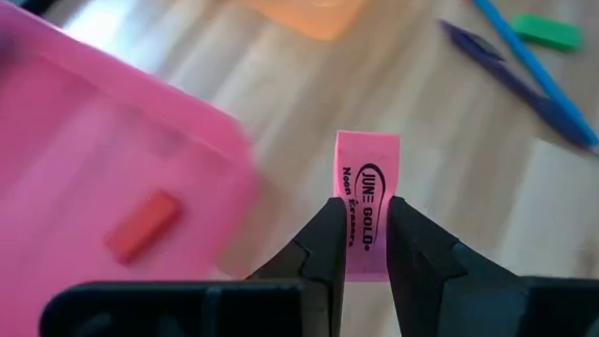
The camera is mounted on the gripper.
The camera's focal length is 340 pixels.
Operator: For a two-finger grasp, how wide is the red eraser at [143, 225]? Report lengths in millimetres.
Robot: ~25 millimetres
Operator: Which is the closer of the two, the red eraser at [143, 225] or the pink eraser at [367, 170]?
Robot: The pink eraser
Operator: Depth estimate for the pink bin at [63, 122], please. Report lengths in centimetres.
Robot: ~25.2 centimetres
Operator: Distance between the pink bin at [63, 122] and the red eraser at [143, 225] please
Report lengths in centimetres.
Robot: ~11.4 centimetres
